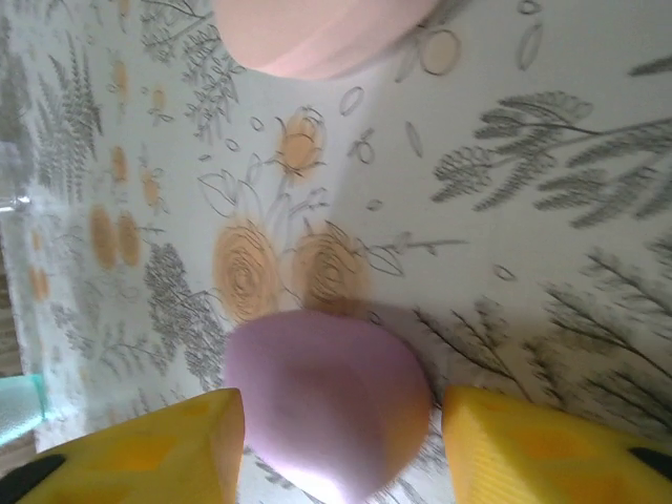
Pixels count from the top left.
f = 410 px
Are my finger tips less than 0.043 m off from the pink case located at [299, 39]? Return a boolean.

False

